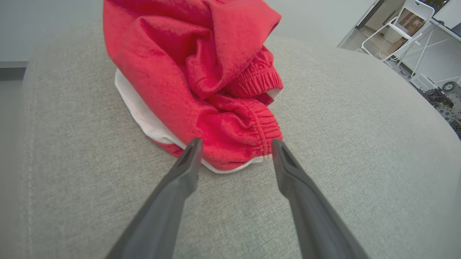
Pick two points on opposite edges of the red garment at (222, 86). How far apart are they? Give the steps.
Real span ≈ 14.0 cm
Opposite edges: (116, 86), (283, 86)
Apparent span = 283 - 116 = 167 px
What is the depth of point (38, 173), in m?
0.123
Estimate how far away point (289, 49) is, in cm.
34.7
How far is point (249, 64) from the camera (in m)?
0.125
